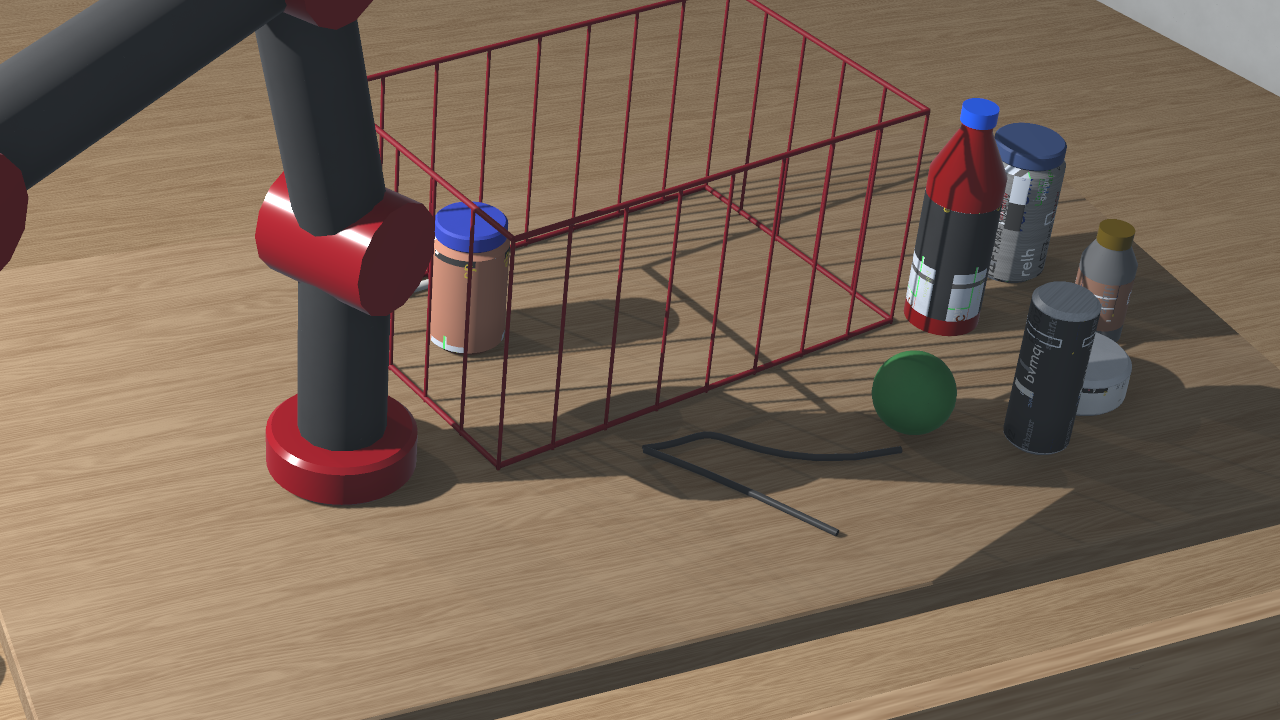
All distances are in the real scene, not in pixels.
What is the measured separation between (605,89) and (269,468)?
99.62 inches

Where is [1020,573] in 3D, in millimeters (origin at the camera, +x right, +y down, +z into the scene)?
(282, 159, 1713)

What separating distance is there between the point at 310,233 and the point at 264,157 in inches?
91.39

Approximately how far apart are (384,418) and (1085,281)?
2.026 ft

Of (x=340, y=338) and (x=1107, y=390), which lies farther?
(x=1107, y=390)

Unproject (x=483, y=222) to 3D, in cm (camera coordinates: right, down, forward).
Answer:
(-12.3, -10.8, 181.8)

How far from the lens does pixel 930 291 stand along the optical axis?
6.334 feet

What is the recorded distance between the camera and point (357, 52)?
149.3 cm

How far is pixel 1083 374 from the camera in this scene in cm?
178.3

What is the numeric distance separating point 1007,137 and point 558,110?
2166 mm

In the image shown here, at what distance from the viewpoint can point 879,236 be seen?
2076 mm

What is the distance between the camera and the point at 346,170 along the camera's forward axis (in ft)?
5.045

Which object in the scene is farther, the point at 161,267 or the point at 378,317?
the point at 161,267

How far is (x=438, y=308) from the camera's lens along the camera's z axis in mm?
1841

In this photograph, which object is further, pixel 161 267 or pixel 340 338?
pixel 161 267

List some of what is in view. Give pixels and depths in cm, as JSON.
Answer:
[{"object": "bottle", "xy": [1110, 273], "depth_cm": 191.8}, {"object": "can", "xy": [1051, 367], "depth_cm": 176.8}]

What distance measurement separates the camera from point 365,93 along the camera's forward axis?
1.519 metres

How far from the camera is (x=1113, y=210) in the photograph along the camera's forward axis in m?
3.959
